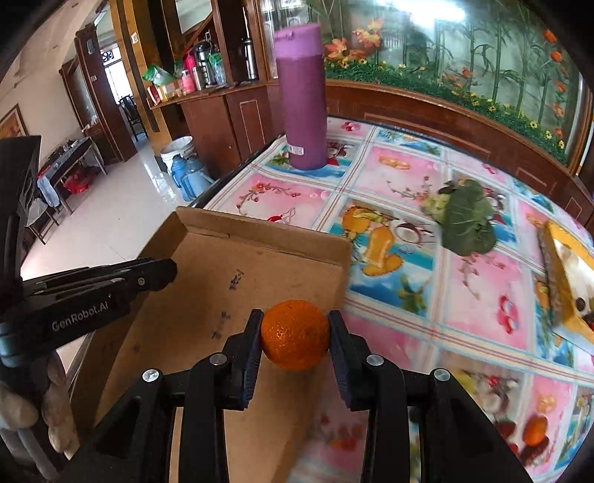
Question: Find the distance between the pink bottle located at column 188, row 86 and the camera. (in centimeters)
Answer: 109.9 centimeters

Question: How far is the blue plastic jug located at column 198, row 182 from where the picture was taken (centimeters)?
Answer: 137.2 centimeters

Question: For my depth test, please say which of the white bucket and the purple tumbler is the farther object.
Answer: The white bucket

